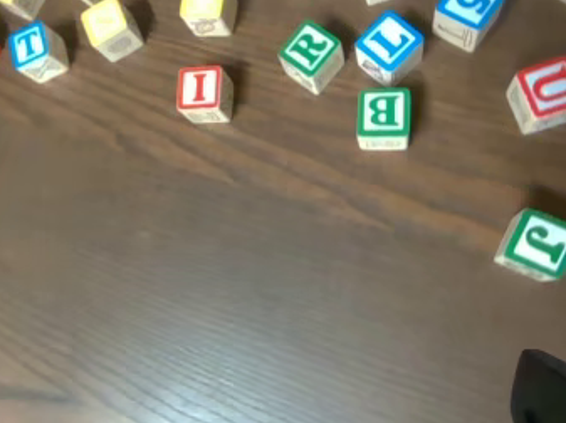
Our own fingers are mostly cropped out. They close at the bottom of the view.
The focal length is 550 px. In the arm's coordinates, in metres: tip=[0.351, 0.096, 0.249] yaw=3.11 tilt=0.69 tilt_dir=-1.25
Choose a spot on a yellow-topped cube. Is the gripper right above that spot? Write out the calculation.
Yellow-topped cube: pixel (209, 0)
Going straight down, the gripper lands at: (342, 356)
Offset right in the image ≈ -0.077 m
Offset up in the image ≈ 0.234 m
Image right, in the arm's axes = (cos(yaw), sin(yaw)) = (cos(3.11), sin(3.11)) = (-1.000, 0.032)
Image up, in the arm's axes = (-sin(yaw), cos(yaw)) = (-0.032, -1.000)
Move = offset right × image right + offset up × image up = -0.077 × (-1.000, 0.032) + 0.234 × (-0.032, -1.000) = (0.070, -0.236) m
New position = tip + move = (0.351, 0.096) + (0.070, -0.236) = (0.421, -0.140) m
Length of the move = √(0.070² + (-0.236)²) = 0.246 m
Lined up (within 0.02 m)? 0.246 ≥ 0.02, so no
